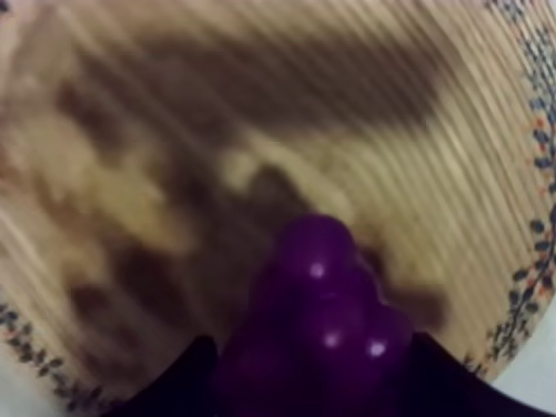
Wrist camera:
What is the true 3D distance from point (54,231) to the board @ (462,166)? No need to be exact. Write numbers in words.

nineteen centimetres

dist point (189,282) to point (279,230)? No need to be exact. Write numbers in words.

five centimetres

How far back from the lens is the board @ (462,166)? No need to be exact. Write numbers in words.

sixteen centimetres

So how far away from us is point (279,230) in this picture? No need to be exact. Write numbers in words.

eighteen centimetres

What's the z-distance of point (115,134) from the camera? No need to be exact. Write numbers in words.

eighteen centimetres

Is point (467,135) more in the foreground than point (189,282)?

yes

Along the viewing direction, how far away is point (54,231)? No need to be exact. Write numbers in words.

nineteen centimetres

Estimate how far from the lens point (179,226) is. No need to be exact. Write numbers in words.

nineteen centimetres

